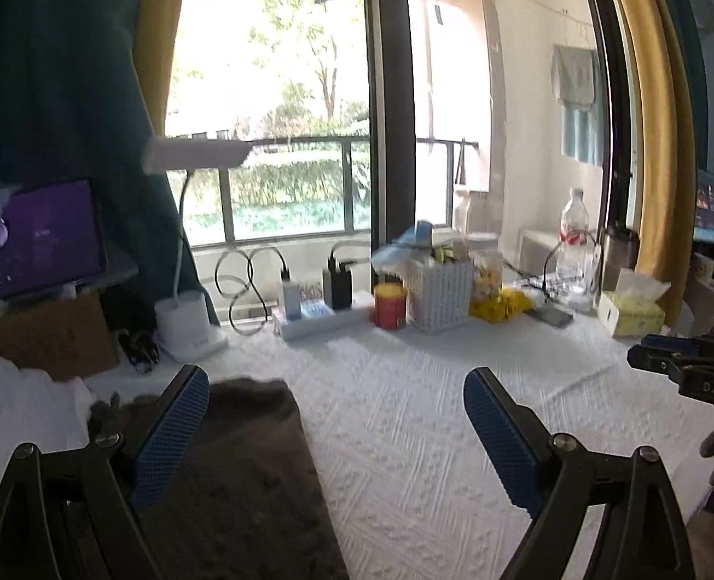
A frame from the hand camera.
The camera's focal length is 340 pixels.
Prompt: From the viewpoint of this shot, is the point at <396, 262> under 1000 mm away?
Response: Yes.

Prompt: camera to the folded dark brown cloth at <236, 491> distance pls
[millimetres] Number only.
Response: 251

Prompt: does the point at <332, 285> sit closer to the lens than the white textured cover at <422, 442> does
Response: No.

